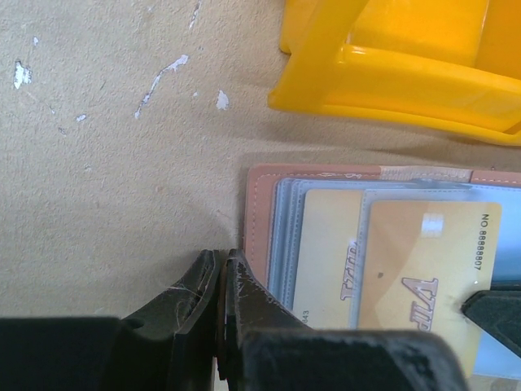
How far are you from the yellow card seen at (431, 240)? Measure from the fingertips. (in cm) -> 8.7 centimeters
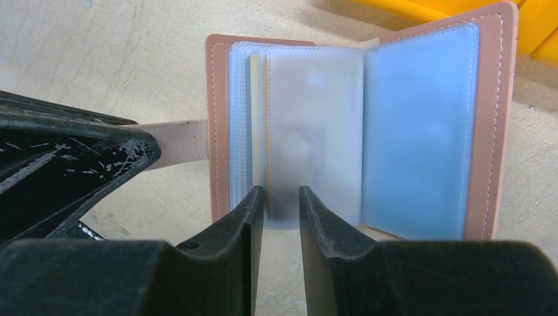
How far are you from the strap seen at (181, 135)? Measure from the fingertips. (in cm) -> 5.7 centimeters
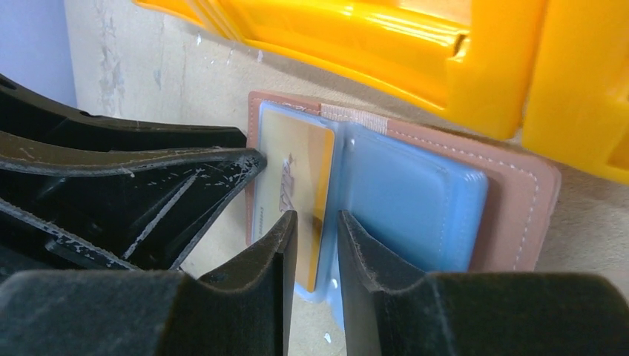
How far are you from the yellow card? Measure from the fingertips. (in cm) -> 3.7 centimeters
